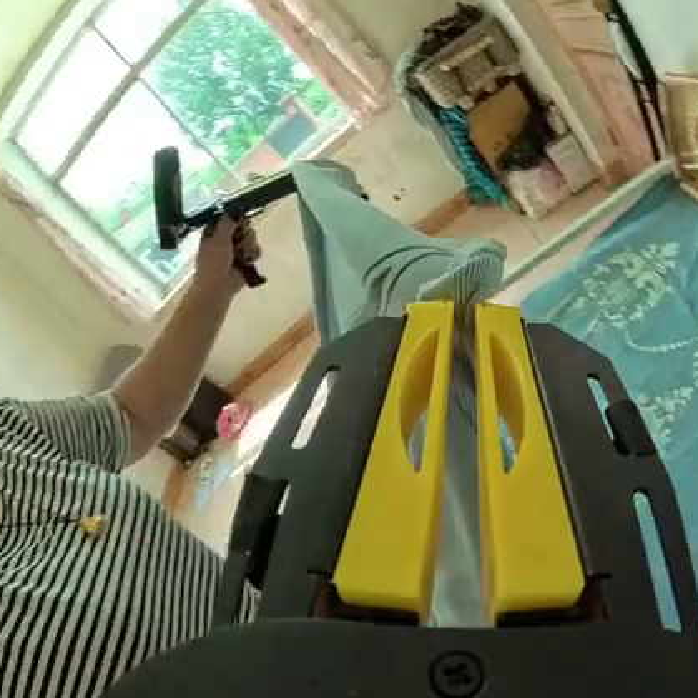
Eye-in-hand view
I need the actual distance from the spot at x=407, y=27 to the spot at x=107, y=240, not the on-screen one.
~3.07 m
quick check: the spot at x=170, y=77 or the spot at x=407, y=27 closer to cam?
the spot at x=407, y=27
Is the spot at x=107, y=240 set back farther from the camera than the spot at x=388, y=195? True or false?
true
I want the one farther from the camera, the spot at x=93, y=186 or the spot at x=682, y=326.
the spot at x=93, y=186
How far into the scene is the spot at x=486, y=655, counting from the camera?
~0.05 m
